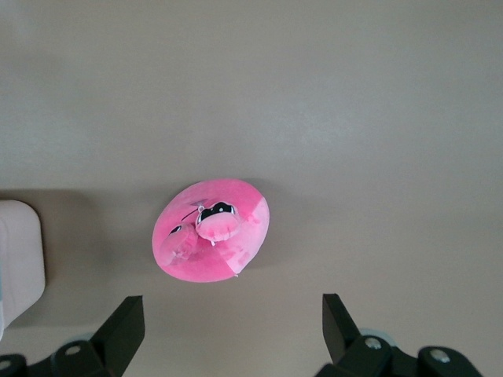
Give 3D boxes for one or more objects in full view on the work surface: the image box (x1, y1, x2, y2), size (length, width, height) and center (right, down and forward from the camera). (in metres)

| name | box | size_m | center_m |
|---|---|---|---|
| pink plush toy | [152, 179, 270, 282] | [0.156, 0.136, 0.186] | [-0.054, 0.054, 0.457] |

